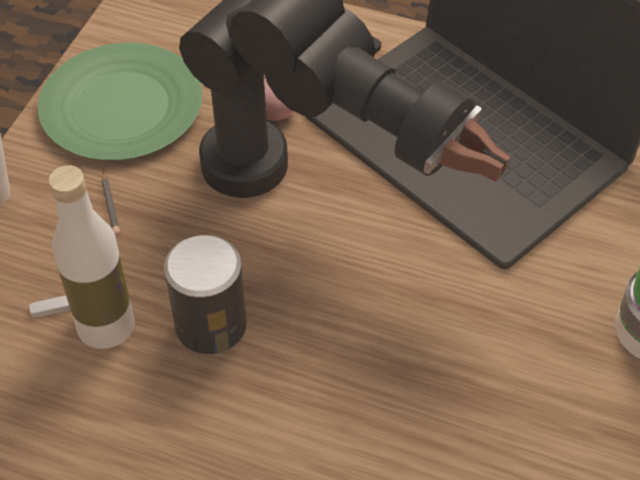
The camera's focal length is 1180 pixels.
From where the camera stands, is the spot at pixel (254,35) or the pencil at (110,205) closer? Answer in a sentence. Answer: Of the pencil at (110,205) and the spot at pixel (254,35), the one nearer the lens is the spot at pixel (254,35).
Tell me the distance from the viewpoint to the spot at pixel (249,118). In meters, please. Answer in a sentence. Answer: The camera sees the spot at pixel (249,118) at a depth of 1.26m.
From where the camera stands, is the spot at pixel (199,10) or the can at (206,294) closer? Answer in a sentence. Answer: Between the spot at pixel (199,10) and the can at (206,294), the one closer to the camera is the can at (206,294).
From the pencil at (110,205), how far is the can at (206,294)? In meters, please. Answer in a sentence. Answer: Taking depth into account, the pencil at (110,205) and the can at (206,294) are 0.25m apart.
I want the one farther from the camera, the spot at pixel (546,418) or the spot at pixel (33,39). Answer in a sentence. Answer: In terms of distance to the camera, between the spot at pixel (546,418) and the spot at pixel (33,39) the larger belongs to the spot at pixel (33,39).
